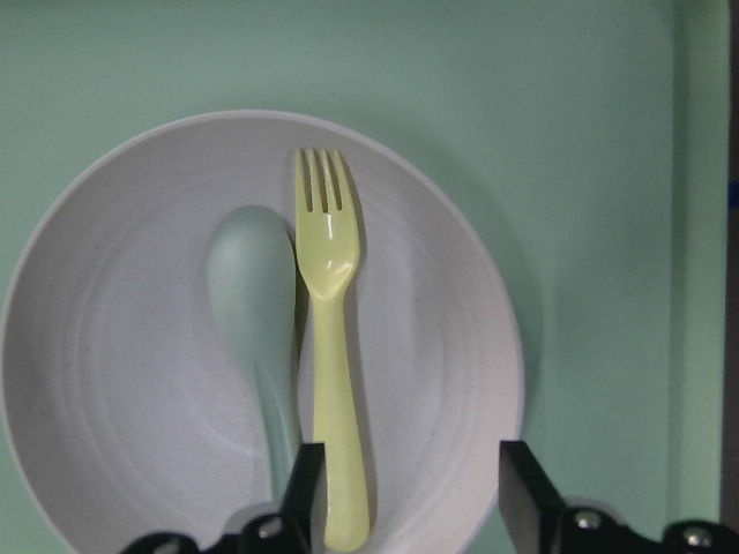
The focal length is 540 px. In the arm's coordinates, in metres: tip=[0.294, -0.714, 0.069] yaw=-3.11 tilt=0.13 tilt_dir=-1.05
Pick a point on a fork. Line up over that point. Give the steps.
Fork: at (331, 345)
Going straight down, the gripper lands at: (411, 422)
Offset right in the image ≈ -0.031 m
Offset up in the image ≈ 0.032 m
Image right, in the arm's axes = (cos(yaw), sin(yaw)) = (cos(-3.11), sin(-3.11)) = (-1.000, -0.032)
Image up, in the arm's axes = (-sin(yaw), cos(yaw)) = (0.032, -1.000)
Move = offset right * image right + offset up * image up = -0.031 * (-1.000, -0.032) + 0.032 * (0.032, -1.000) = (0.032, -0.031) m
New position = tip + move = (0.294, -0.714) + (0.032, -0.031) = (0.326, -0.745) m
Length of the move = sqrt(0.032^2 + (-0.031)^2) = 0.045 m
Lined up to begin with (within 0.02 m)? 0.045 >= 0.02, so no
